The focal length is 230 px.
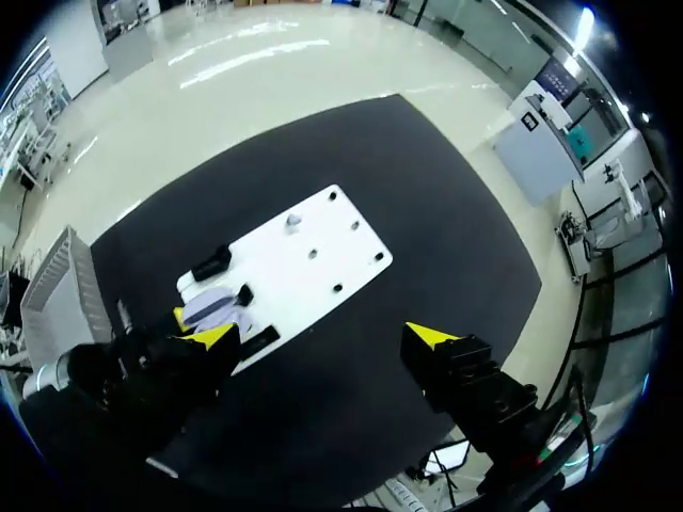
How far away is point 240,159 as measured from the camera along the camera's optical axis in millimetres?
366

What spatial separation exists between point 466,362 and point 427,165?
457mm

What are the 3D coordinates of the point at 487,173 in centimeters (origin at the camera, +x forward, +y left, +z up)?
(148.1, -133.1, 63.8)

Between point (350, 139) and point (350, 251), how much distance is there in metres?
0.242

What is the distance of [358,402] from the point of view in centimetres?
26.6

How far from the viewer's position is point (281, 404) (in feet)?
0.820

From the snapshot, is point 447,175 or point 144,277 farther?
point 447,175

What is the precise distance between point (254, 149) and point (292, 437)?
0.483 m

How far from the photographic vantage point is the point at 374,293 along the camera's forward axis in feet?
1.063

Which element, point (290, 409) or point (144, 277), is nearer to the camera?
point (290, 409)

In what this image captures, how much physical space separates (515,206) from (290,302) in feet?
6.831

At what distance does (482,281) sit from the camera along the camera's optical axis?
0.364 metres

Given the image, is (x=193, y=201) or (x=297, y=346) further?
(x=193, y=201)

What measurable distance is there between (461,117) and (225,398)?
230.9cm

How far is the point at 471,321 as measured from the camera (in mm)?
332

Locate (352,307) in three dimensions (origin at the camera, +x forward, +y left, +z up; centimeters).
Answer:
(31.2, -3.4, -8.3)

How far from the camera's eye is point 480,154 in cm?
154.4

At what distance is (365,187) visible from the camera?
0.384m

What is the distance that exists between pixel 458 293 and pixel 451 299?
0.019m

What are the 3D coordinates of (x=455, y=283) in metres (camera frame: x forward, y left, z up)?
(0.352, -0.223, -0.060)

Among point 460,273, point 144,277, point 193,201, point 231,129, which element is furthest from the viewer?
point 231,129

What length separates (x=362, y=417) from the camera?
258mm

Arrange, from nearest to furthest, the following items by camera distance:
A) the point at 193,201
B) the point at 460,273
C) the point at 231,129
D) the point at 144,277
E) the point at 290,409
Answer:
1. the point at 290,409
2. the point at 144,277
3. the point at 193,201
4. the point at 460,273
5. the point at 231,129
